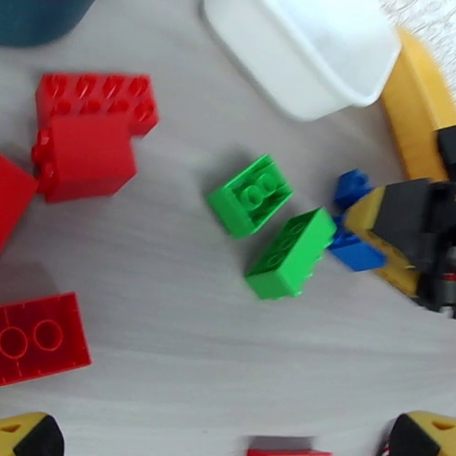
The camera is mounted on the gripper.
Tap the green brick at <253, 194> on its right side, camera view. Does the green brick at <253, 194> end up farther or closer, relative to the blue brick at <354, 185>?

farther

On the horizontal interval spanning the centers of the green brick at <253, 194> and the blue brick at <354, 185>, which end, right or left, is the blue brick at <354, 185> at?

right

